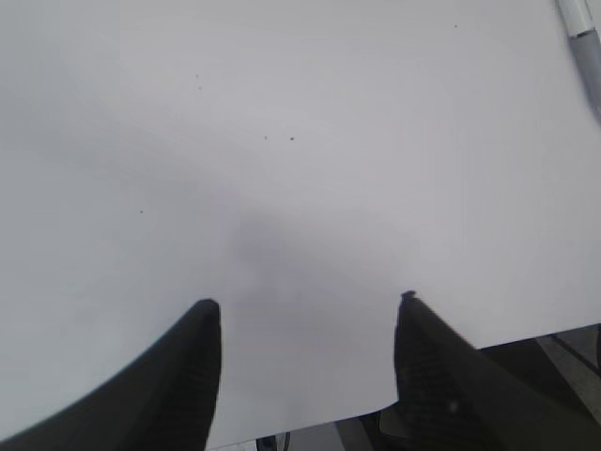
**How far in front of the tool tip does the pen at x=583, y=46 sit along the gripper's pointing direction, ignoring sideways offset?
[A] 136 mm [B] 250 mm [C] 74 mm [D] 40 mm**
A

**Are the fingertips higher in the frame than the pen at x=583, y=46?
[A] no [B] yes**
A

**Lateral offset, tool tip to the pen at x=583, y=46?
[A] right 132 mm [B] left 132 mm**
A

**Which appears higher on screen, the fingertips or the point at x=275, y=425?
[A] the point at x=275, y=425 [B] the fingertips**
B

